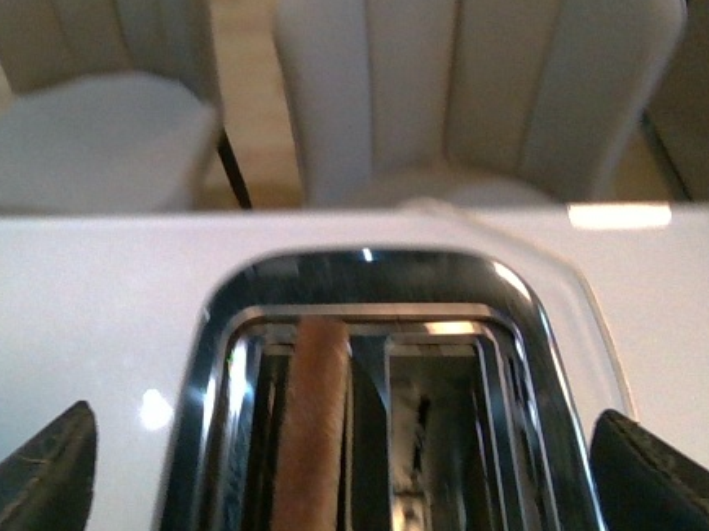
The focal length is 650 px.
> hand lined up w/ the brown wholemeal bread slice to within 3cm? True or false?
False.
